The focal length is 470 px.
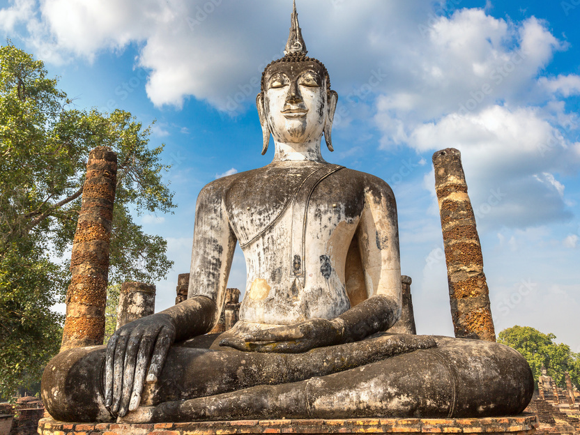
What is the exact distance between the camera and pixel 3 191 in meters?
12.2

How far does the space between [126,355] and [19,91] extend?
14.4 m

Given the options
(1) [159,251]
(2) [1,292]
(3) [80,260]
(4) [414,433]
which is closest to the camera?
(4) [414,433]

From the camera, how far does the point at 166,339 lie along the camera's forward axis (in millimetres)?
3178

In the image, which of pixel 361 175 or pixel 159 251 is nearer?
pixel 361 175

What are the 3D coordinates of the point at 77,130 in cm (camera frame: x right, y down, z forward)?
(-659, -271, 1478)

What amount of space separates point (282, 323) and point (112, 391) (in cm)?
146

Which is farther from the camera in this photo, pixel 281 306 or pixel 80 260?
pixel 80 260

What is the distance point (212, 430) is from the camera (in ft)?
9.16

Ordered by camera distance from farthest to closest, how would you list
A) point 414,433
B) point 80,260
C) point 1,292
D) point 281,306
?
1. point 1,292
2. point 80,260
3. point 281,306
4. point 414,433

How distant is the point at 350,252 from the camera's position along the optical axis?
15.5 feet

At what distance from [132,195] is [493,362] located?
15.4 meters

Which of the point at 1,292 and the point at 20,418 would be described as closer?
the point at 1,292

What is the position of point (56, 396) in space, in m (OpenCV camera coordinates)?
(-1.43, 1.09, 2.91)

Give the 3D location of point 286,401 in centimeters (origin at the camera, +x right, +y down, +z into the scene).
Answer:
(-2, 115, 296)

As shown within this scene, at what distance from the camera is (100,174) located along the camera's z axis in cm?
878

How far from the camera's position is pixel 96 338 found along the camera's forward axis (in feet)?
26.9

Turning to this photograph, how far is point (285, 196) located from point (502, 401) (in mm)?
2390

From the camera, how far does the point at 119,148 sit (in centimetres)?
1633

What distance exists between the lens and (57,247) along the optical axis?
14.8 m

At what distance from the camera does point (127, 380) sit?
294cm

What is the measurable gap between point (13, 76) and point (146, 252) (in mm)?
6668

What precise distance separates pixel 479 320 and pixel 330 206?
5119 mm
